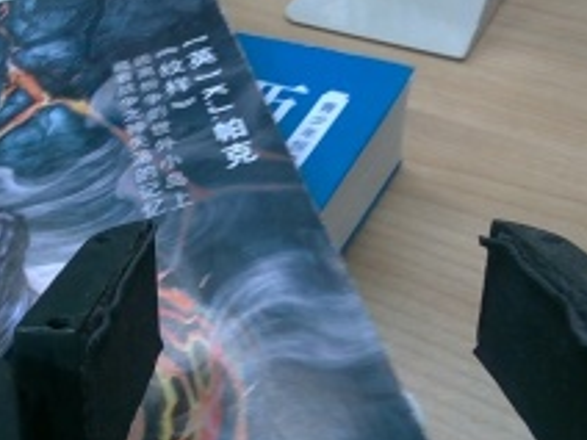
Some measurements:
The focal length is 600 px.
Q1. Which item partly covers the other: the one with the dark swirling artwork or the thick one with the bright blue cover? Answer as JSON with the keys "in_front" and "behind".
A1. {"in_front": "item with dark swirling artwork", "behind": "thick item with bright blue cover"}

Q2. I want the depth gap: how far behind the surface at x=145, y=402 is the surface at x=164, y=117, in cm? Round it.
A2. 5 cm.

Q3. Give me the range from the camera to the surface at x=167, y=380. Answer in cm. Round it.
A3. 11 cm.

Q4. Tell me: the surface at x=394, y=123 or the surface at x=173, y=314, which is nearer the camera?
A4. The surface at x=173, y=314.

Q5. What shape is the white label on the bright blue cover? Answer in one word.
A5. Rectangular

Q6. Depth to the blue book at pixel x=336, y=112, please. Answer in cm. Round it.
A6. 16 cm.

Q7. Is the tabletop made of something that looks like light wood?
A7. Yes, it looks like light wood.

